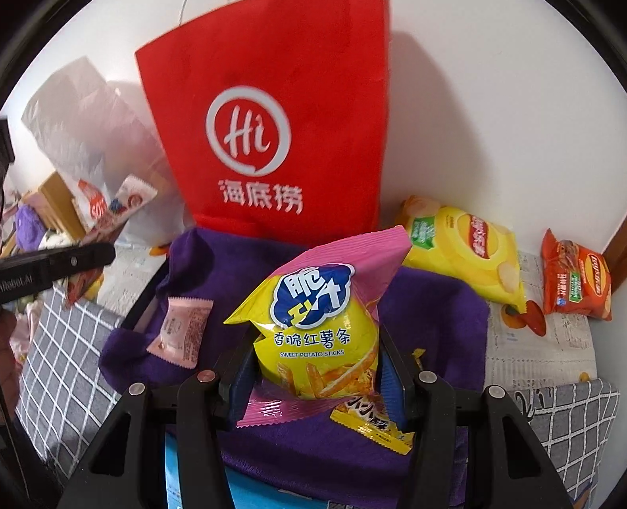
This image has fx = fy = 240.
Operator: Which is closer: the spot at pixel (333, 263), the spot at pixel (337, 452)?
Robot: The spot at pixel (333, 263)
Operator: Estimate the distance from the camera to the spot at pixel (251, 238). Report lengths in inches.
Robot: Approximately 10.4 inches
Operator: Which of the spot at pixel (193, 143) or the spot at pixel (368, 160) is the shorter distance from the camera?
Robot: The spot at pixel (368, 160)
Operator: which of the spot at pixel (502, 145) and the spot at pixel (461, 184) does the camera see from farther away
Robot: The spot at pixel (461, 184)
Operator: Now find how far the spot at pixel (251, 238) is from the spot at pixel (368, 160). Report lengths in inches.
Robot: Approximately 6.1 inches
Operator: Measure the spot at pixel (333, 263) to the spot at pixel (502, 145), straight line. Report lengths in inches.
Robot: Approximately 10.4 inches
